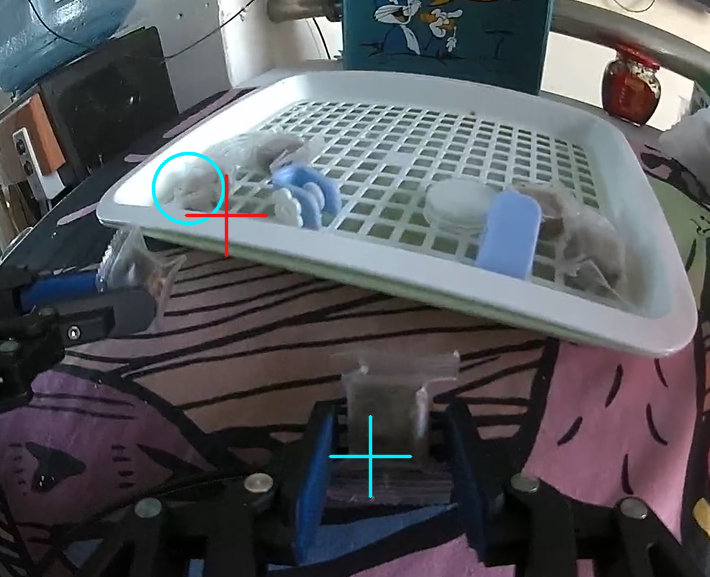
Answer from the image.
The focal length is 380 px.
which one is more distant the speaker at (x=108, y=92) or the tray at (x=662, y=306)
That would be the speaker.
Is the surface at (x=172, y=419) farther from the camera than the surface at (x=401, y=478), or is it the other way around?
the surface at (x=172, y=419)
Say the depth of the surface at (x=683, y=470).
It's roughly 3.6 in from the lens.
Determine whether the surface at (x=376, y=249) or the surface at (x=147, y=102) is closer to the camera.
That's the surface at (x=376, y=249).
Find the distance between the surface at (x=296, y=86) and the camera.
About 13.0 in.
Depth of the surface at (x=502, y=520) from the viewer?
That's 2.5 in.
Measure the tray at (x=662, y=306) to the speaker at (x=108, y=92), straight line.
I get 23.0 in.
